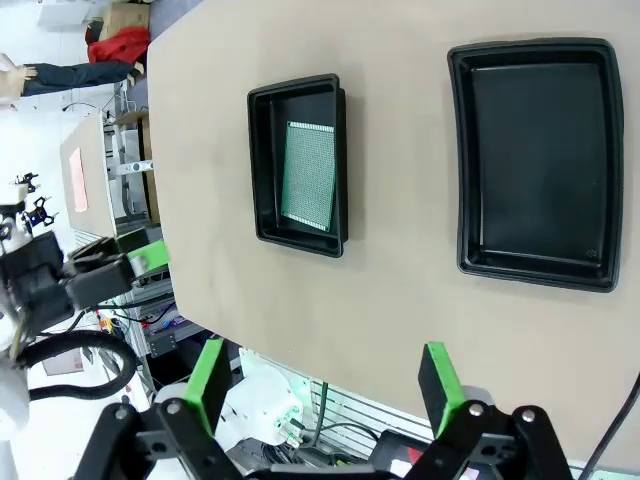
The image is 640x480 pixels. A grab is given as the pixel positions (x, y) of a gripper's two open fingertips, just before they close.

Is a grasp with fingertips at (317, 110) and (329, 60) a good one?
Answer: Yes

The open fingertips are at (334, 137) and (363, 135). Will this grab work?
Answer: Yes

